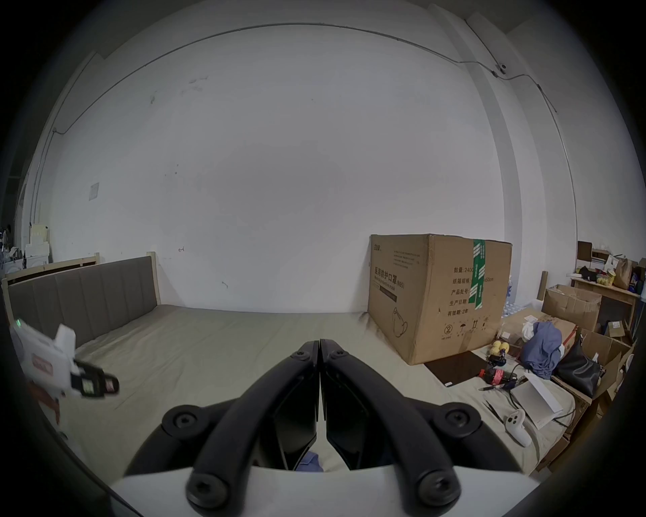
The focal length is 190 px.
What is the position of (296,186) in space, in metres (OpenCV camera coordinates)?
(-0.159, -0.441, 1.097)

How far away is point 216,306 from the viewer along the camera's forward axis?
3.704 feet

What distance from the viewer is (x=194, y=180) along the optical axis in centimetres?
102.3

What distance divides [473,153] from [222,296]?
229.5cm

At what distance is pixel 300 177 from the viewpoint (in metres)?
1.09

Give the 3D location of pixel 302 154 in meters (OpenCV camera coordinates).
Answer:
(-0.128, -0.649, 1.076)

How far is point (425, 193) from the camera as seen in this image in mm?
1169

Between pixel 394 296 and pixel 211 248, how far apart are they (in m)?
1.09

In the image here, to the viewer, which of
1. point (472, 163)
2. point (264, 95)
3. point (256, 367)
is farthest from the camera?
point (472, 163)

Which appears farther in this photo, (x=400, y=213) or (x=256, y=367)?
(x=400, y=213)

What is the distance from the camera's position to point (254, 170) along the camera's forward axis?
3.476 ft

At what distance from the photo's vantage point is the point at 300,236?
1135mm

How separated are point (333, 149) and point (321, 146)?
78 millimetres

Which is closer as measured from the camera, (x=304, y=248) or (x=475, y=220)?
(x=304, y=248)

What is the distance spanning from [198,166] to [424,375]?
166.1 centimetres

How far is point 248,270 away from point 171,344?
0.63 m

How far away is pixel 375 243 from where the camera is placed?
1093 millimetres

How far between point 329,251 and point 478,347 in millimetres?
979

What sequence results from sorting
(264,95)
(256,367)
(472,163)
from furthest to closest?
(472,163) > (264,95) > (256,367)

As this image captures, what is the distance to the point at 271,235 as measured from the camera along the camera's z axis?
3.666 ft

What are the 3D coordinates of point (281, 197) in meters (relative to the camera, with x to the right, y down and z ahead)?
(-0.253, -0.374, 1.096)

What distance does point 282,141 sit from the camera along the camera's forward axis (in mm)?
1054
